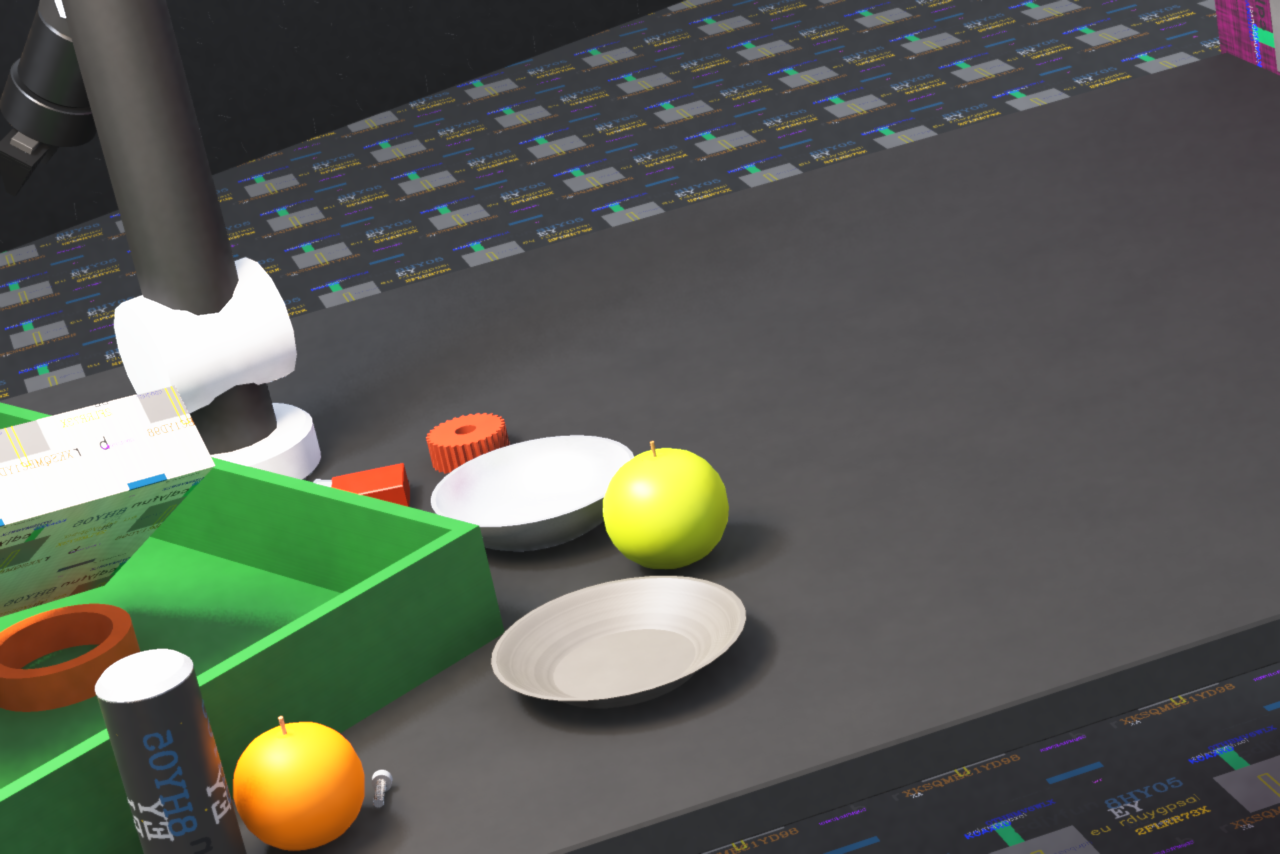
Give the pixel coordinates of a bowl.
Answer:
[533,491]

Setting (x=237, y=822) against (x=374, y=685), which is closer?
(x=237, y=822)

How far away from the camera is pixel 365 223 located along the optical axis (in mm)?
4979

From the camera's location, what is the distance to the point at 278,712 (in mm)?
1720

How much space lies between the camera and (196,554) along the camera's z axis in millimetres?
2038

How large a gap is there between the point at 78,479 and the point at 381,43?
389.7cm

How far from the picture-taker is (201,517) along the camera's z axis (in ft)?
6.631

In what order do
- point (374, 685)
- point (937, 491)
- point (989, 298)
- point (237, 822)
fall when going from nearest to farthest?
1. point (237, 822)
2. point (374, 685)
3. point (937, 491)
4. point (989, 298)

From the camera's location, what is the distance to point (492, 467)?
201.4 cm

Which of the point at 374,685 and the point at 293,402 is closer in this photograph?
the point at 374,685

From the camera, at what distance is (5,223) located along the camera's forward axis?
522.5 cm

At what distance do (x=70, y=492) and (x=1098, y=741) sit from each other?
1.466m

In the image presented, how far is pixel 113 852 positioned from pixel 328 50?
3978 mm

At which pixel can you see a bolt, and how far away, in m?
(381, 786), 1.668 m

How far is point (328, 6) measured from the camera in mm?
5486

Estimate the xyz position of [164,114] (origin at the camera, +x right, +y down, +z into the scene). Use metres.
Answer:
(-0.326, -0.214, 2.024)

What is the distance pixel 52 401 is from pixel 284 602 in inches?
21.04

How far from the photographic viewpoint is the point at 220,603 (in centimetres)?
195.5

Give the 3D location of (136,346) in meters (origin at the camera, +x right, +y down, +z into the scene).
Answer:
(-0.357, -0.057, 2.096)
